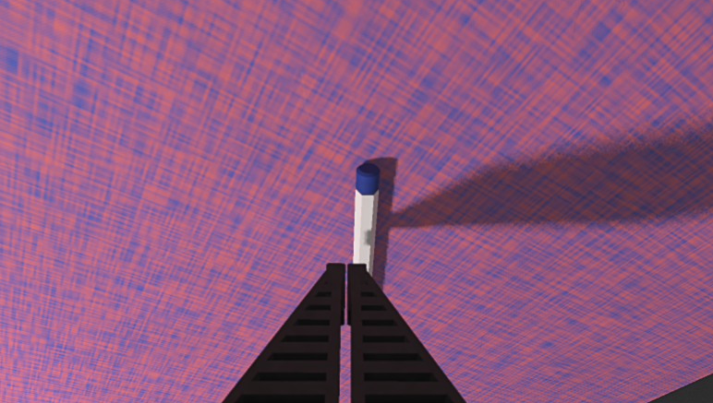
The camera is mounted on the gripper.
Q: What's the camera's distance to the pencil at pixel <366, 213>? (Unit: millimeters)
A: 154mm
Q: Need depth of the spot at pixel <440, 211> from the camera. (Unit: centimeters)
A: 16.6cm
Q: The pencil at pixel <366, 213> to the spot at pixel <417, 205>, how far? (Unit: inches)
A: 1.0in
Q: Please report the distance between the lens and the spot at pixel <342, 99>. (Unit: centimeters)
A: 13.3cm
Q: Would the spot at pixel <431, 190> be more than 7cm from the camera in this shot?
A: Yes
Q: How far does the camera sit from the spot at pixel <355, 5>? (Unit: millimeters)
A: 114mm
